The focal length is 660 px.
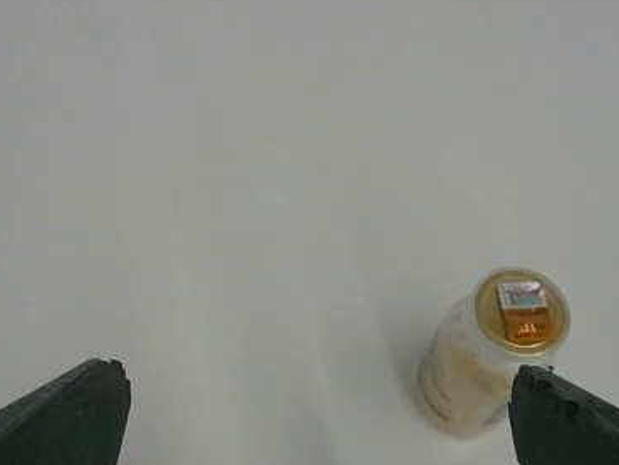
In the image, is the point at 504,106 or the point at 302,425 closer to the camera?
the point at 302,425

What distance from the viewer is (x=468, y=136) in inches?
16.43

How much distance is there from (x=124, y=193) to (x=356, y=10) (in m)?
0.212

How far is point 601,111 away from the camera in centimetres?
43.4

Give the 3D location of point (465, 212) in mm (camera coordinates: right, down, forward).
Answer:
(91, -11, 385)

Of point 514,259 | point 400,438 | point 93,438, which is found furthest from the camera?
point 514,259

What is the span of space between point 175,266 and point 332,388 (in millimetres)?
109

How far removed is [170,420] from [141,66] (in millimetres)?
237

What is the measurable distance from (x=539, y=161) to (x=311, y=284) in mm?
167

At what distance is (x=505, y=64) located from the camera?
0.453 metres

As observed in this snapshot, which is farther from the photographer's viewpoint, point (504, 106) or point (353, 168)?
point (504, 106)

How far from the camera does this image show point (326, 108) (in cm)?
42.5

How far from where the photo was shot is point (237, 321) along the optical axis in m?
0.342

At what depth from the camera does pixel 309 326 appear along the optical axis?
1.121 ft

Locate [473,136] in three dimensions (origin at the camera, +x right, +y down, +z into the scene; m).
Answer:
(0.103, -0.059, 0.417)

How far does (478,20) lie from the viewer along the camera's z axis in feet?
1.562

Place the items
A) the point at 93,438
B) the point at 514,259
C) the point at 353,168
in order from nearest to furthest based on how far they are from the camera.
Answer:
1. the point at 93,438
2. the point at 514,259
3. the point at 353,168

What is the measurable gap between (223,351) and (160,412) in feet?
0.141

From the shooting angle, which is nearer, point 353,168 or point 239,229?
point 239,229

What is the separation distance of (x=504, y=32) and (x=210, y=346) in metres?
0.304

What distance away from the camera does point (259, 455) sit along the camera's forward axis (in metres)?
0.304

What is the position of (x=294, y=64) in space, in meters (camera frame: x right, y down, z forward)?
(-0.010, -0.109, 0.445)

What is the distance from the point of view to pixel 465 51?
1.505 ft
